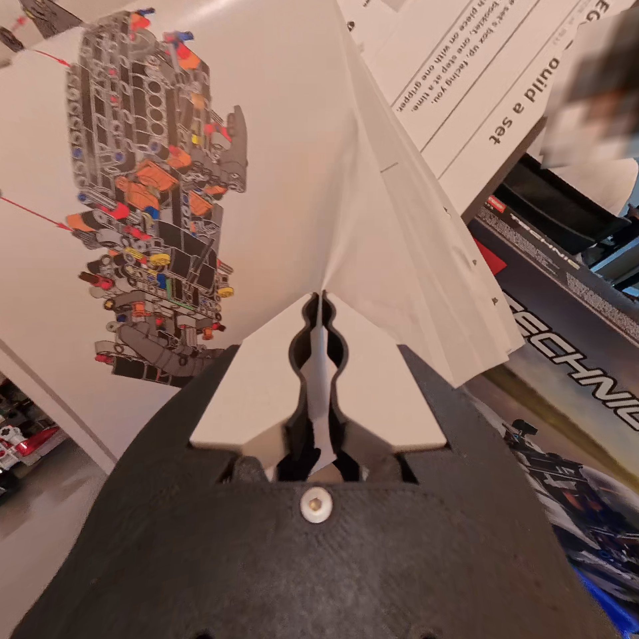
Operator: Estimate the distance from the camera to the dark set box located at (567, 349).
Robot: Approximately 16.2 cm
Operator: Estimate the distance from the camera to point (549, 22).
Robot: Approximately 14.7 cm
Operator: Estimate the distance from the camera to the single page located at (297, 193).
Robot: Approximately 13.9 cm
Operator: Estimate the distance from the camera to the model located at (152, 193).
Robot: Approximately 12.1 cm
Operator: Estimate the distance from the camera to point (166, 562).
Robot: Approximately 4.2 cm
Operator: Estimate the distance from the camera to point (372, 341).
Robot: Approximately 9.7 cm
